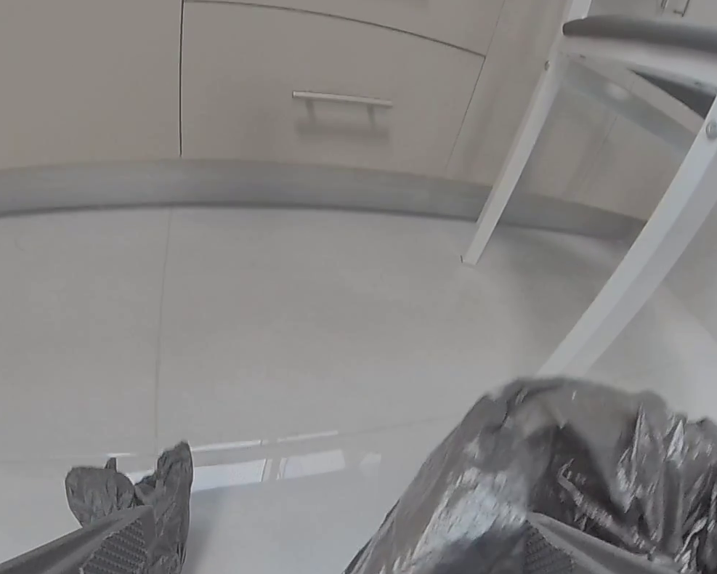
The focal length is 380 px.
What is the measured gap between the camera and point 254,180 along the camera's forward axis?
2.096 feet

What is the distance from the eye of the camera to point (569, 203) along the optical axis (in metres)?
0.90

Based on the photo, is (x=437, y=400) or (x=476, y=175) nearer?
(x=437, y=400)

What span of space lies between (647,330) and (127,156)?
1.04m

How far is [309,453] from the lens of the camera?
0.34 m

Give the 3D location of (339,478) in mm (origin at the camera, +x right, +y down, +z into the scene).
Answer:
(-16, 182, 330)

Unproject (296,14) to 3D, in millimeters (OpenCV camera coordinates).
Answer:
(-74, -365, 442)

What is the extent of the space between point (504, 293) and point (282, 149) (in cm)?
44.8

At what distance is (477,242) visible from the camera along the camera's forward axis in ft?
2.21

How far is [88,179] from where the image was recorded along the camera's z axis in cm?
52.4

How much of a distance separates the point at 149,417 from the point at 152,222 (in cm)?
36.5

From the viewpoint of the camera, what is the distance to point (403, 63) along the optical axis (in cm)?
53.0

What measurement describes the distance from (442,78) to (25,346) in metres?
0.69

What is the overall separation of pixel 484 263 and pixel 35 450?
0.75m

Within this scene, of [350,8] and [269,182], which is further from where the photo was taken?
[269,182]

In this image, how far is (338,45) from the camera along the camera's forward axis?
0.49 metres

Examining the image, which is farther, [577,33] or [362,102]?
[362,102]

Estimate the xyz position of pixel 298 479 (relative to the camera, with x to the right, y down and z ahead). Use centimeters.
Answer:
(-5.4, 17.9, 31.9)

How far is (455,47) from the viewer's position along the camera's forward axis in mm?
534

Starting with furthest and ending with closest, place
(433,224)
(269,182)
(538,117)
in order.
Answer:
(433,224), (269,182), (538,117)

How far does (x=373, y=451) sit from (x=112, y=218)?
1.807ft

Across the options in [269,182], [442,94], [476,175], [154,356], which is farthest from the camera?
[476,175]

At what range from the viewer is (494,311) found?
1.991 ft
